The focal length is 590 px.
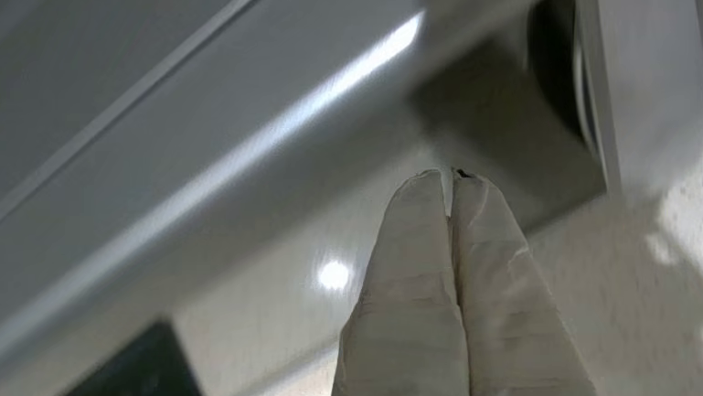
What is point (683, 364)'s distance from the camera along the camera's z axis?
0.32 metres

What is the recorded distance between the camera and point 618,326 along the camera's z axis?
338mm

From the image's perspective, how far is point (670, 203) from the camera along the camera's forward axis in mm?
335

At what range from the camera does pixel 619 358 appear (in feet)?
1.10

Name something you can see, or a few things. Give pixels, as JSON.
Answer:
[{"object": "microwave", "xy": [214, 104]}]

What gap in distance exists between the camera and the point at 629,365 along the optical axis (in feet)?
1.09

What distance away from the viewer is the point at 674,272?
0.33m

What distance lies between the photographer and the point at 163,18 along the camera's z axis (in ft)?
0.41
